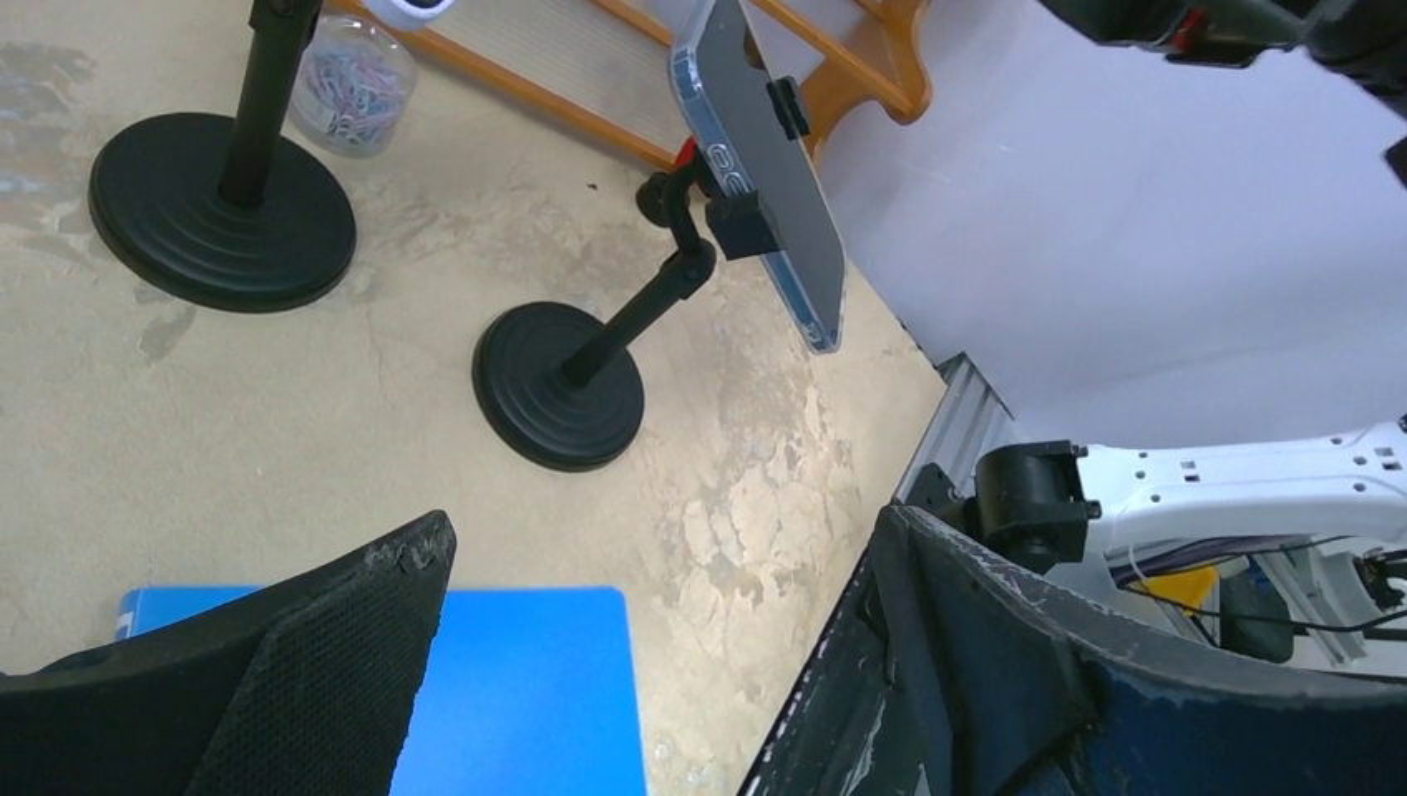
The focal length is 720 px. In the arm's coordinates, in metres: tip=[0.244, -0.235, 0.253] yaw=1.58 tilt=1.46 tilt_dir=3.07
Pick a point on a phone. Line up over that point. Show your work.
Phone: pixel (759, 161)
Where the gripper would land: (367, 714)
Offset right in the image ≈ 0.040 m
Offset up in the image ≈ 0.165 m
Image right, in the arm's axes = (cos(yaw), sin(yaw)) = (cos(1.58), sin(1.58)) = (-0.009, 1.000)
Image up, in the arm's axes = (-sin(yaw), cos(yaw)) = (-1.000, -0.009)
Move = offset right × image right + offset up × image up = 0.040 × (-0.009, 1.000) + 0.165 × (-1.000, -0.009) = (-0.165, 0.039) m
Target = tip + move = (0.244, -0.235) + (-0.165, 0.039) = (0.079, -0.196) m
Distance to move = √((-0.165)² + 0.039²) = 0.170 m
Lined up before the move (within 0.02 m)? 0.170 ≥ 0.02, so no
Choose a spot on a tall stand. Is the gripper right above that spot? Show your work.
Tall stand: pixel (221, 208)
Where the gripper would land: (367, 714)
Offset right in the image ≈ -0.133 m
Offset up in the image ≈ 0.211 m
Image right, in the arm's axes = (cos(yaw), sin(yaw)) = (cos(1.58), sin(1.58)) = (-0.009, 1.000)
Image up, in the arm's axes = (-sin(yaw), cos(yaw)) = (-1.000, -0.009)
Move = offset right × image right + offset up × image up = -0.133 × (-0.009, 1.000) + 0.211 × (-1.000, -0.009) = (-0.210, -0.135) m
Target = tip + move = (0.244, -0.235) + (-0.210, -0.135) = (0.034, -0.370) m
Distance to move = √((-0.210)² + (-0.135)²) = 0.250 m
Lined up (within 0.02 m)? 0.250 ≥ 0.02, so no
